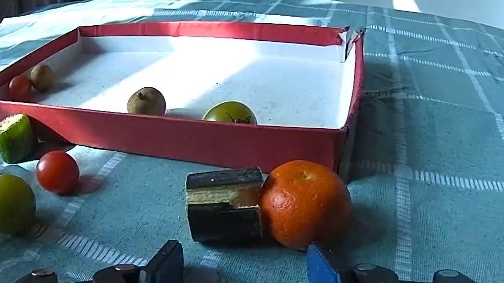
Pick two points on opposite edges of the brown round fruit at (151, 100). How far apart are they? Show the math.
Real span ≈ 2.7 cm
Opposite edges: (128, 99), (165, 102)
Apparent span = √((165 − 128)² + (102 − 99)²) = 37 px
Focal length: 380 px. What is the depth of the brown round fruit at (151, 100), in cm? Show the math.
Distance = focal length × real span / apparent span = 380 × 2.7 / 37 = 27.7 cm
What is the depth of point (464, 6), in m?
0.871
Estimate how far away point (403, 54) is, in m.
0.397
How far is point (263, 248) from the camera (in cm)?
17.6
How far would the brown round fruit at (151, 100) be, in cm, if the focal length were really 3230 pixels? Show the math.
Distance = focal length × real span / apparent span = 3230 × 2.7 / 37 = 235.7 cm
